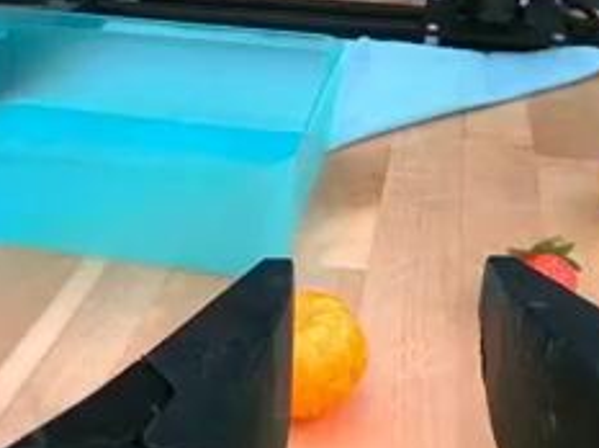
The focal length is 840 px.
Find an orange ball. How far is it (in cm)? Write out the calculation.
Location: (327, 338)
Opposite edges: (328, 411), (331, 295)
Size in pixels = √((331 − 328)² + (411 − 295)²) = 116 px
Real size ≈ 4.2 cm
Depth = focal length × real size ÷ size in pixels = 840 × 4.2 ÷ 116 = 30.4 cm
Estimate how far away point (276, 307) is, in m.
0.09
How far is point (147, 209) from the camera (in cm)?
39.2
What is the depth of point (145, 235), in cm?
40.0
